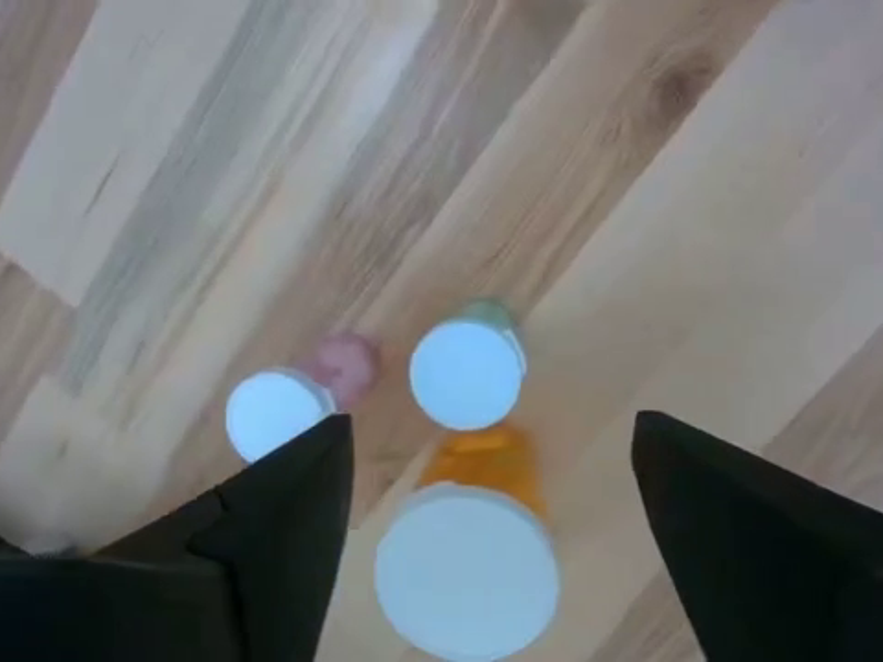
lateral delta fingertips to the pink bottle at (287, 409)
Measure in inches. I'd say 2in left.
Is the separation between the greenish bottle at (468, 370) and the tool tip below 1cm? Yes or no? no
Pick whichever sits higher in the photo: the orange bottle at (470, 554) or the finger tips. In the photo, the finger tips appear higher than the orange bottle at (470, 554).
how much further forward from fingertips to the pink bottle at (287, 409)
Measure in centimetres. That'd be 4cm.
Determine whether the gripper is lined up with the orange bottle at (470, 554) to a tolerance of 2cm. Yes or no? no
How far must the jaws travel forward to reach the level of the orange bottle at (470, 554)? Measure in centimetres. About 2cm along the axis.
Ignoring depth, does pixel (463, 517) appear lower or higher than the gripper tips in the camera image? In the camera image, pixel (463, 517) appears lower than the gripper tips.
